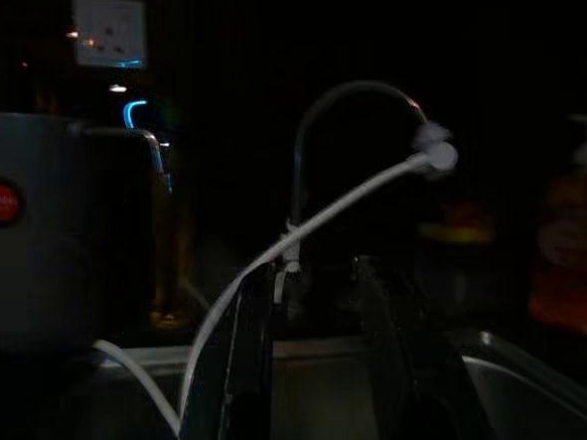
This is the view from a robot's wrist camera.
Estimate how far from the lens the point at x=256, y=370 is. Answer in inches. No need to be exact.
It's about 3 in away.

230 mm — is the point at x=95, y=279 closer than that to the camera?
no

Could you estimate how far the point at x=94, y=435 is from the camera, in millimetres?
It's 394 mm away.

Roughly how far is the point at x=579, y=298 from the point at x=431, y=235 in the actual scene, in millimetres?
Around 191 mm, point to point.

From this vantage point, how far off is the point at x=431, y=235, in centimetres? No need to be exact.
I'd say 59 cm.

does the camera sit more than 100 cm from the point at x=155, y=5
no

